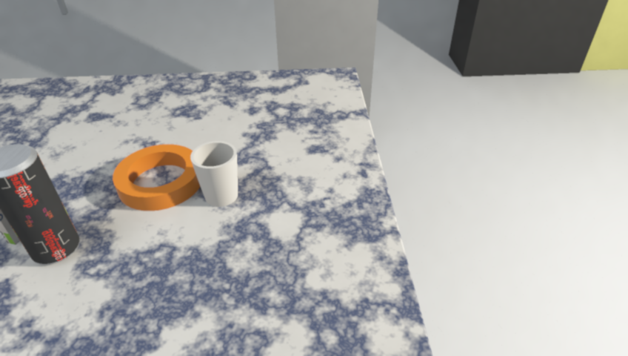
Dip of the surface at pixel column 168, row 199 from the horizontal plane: 90 deg
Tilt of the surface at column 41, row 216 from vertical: 0 deg
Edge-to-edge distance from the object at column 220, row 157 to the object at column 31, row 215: 0.146 metres
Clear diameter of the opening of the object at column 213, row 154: 0.049 metres
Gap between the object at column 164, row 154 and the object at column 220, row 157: 0.012 metres
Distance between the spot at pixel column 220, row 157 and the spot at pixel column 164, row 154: 0.104 metres
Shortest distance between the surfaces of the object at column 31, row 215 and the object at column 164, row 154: 0.067 metres
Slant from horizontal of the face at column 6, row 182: 90 deg
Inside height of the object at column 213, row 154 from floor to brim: 0.066 metres
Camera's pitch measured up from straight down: 50 deg
